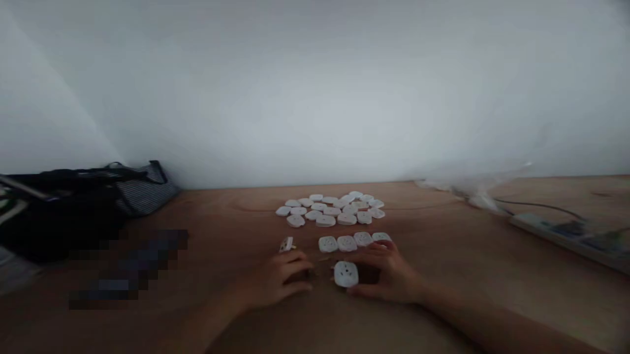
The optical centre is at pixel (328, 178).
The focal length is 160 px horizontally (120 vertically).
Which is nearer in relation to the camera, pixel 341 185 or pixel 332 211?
pixel 332 211

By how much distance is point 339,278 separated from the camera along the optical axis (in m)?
0.263

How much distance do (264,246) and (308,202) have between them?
0.212 m

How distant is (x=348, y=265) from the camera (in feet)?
0.923

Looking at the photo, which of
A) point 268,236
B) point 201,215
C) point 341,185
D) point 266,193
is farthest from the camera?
point 341,185

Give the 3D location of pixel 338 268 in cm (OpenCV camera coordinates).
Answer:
(1.7, 20.6, 27.7)

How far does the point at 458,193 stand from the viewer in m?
0.568

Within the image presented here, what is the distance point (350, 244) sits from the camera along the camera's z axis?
1.138ft

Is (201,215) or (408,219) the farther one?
(201,215)

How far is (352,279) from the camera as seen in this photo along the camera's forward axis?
26.0cm

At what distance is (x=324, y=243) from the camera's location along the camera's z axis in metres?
0.352

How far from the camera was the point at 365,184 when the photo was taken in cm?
66.1

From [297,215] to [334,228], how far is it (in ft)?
0.361

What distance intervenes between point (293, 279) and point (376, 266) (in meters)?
0.140

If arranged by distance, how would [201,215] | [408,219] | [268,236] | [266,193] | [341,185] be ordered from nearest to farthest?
[268,236] → [408,219] → [201,215] → [266,193] → [341,185]

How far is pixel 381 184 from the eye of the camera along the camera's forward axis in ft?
2.173

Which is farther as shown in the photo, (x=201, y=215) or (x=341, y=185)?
(x=341, y=185)

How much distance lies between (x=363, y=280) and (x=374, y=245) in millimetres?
72

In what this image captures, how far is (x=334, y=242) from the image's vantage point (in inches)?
13.90

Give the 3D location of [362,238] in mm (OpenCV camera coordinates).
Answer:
(76, 177, 362)

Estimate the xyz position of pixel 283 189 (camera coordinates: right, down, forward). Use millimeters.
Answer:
(-174, 53, 624)

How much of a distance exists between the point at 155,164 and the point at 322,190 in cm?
63.2

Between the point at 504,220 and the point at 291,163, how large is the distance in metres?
0.698
